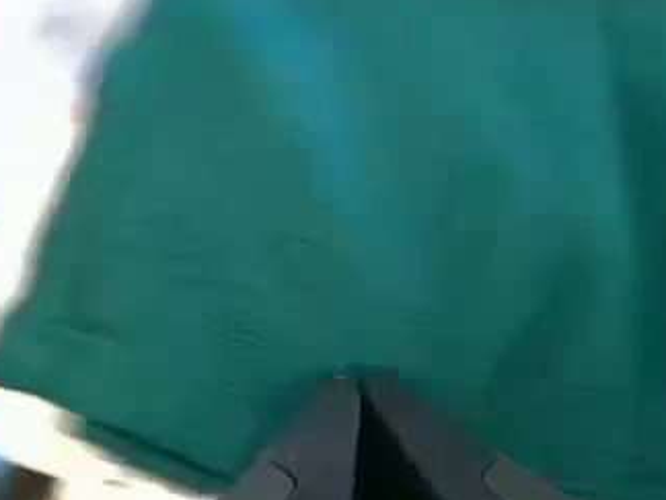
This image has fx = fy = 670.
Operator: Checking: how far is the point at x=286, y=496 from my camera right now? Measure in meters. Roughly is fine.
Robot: 0.06
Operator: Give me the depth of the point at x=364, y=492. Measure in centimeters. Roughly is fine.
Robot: 9
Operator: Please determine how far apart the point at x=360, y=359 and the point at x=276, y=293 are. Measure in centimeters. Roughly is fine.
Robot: 2
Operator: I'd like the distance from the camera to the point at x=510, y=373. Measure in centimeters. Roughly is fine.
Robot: 11
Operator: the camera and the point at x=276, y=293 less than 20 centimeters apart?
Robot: yes
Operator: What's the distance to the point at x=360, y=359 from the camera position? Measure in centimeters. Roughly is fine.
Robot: 11
